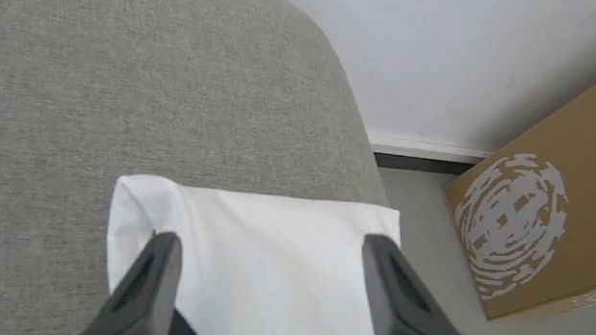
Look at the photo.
- Estimate, in the real 3D scene, the distance from the spot at [160, 281] to the garment at [276, 304]. Measure in cm.
- 12.1 cm
- The garment at [276, 304] closer than the spot at [504, 322]?
- yes
- the depth at the spot at [507, 51]? Measure in cm.
- 61.7 cm
